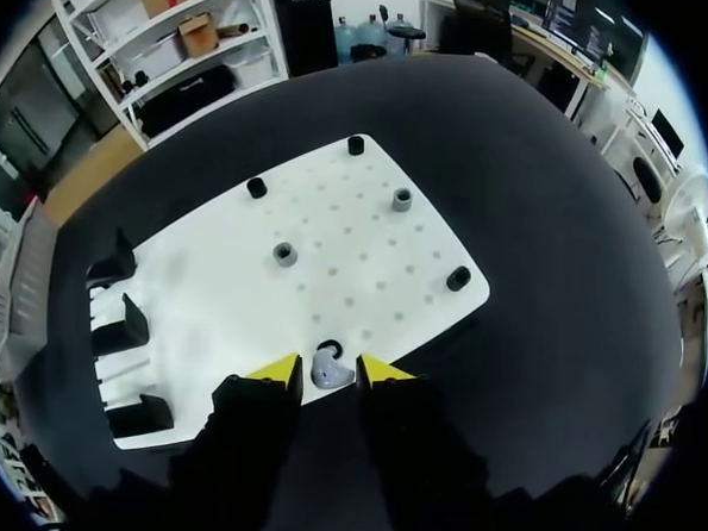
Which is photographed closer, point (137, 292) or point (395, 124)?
point (137, 292)

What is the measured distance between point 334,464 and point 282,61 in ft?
6.494

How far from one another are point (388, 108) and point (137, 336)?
0.939 ft

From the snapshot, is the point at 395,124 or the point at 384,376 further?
the point at 395,124

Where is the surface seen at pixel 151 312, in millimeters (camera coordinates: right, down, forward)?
(-142, 34, 134)

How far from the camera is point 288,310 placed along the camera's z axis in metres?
0.136

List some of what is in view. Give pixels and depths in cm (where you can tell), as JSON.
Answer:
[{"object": "small lavender earbud", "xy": [331, 372], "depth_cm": 9.3}, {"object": "black holder", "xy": [329, 348]}]

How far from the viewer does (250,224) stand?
15.8cm

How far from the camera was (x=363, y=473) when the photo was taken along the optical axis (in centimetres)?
10.4

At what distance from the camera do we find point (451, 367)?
0.414 ft

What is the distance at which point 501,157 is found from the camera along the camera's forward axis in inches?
7.49

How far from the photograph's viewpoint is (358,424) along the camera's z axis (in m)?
0.116

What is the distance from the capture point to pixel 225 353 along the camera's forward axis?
125 mm

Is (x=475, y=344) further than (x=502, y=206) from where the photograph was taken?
No

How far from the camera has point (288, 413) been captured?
7.1cm

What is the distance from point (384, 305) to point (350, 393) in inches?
2.04

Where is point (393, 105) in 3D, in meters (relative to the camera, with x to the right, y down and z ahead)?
(0.043, -0.165, 0.220)

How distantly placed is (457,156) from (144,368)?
294 mm
